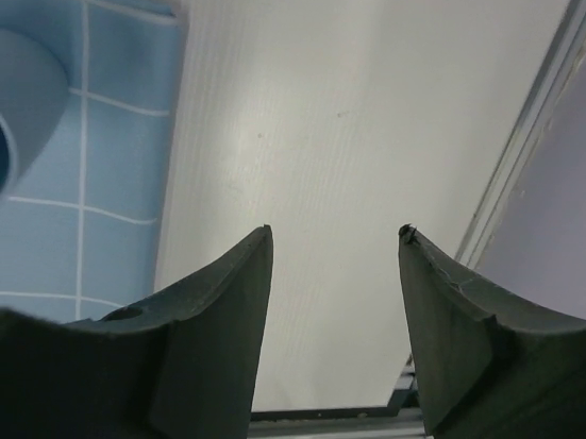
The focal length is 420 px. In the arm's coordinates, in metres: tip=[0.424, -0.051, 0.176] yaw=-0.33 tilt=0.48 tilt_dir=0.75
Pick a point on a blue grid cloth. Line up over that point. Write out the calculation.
Blue grid cloth: pixel (81, 218)
Going straight down, the gripper lands at: (280, 107)
Offset right in the image ≈ -0.145 m
Offset up in the image ≈ -0.070 m
Image right, in the arm's axes = (cos(yaw), sin(yaw)) = (cos(-0.33), sin(-0.33)) = (0.946, -0.324)
Image up, in the arm's axes = (-sin(yaw), cos(yaw)) = (0.324, 0.946)
Move = offset right × image right + offset up × image up = -0.145 × (0.946, -0.324) + (-0.070) × (0.324, 0.946) = (-0.160, -0.019) m
Goal = tip + move = (0.424, -0.051) + (-0.160, -0.019) = (0.264, -0.070) m
Length of the move = √((-0.160)² + (-0.019)²) = 0.161 m
Lined up already (within 0.02 m)? 0.161 ≥ 0.02, so no
